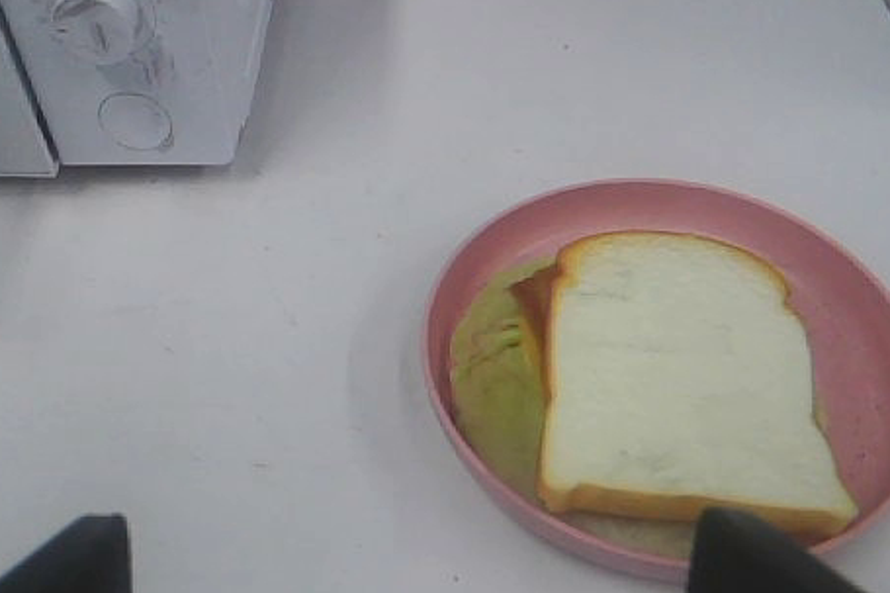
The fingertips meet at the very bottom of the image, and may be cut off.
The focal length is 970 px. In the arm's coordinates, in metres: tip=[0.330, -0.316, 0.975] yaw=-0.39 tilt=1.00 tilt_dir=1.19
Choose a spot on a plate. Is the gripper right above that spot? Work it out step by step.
Plate: at (881, 316)
Where the gripper would land: below the picture
Offset right in the picture ≈ 0.212 m
Offset up in the picture ≈ 0.213 m
Picture right, in the arm's axes = (cos(yaw), sin(yaw)) = (cos(-0.39), sin(-0.39)) = (0.925, -0.380)
Picture up, in the arm's axes = (-sin(yaw), cos(yaw)) = (0.380, 0.925)
Move = offset right * picture right + offset up * picture up = 0.212 * (0.925, -0.380) + 0.213 * (0.380, 0.925) = (0.277, 0.116) m
New position = tip + move = (0.330, -0.316) + (0.277, 0.116) = (0.607, -0.200) m
Distance to move = sqrt(0.277^2 + 0.116^2) = 0.300 m
Lined up (within 0.02 m)? 0.300 >= 0.02, so no
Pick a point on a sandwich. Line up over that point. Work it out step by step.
Sandwich: at (675, 378)
Where the gripper would land: below the picture
Offset right in the picture ≈ 0.107 m
Offset up in the picture ≈ 0.161 m
Picture right, in the arm's axes = (cos(yaw), sin(yaw)) = (cos(-0.39), sin(-0.39)) = (0.925, -0.380)
Picture up, in the arm's axes = (-sin(yaw), cos(yaw)) = (0.380, 0.925)
Move = offset right * picture right + offset up * picture up = 0.107 * (0.925, -0.380) + 0.161 * (0.380, 0.925) = (0.160, 0.108) m
New position = tip + move = (0.330, -0.316) + (0.160, 0.108) = (0.490, -0.208) m
Distance to move = sqrt(0.160^2 + 0.108^2) = 0.193 m
Lined up before the move (within 0.02 m)? 0.193 >= 0.02, so no
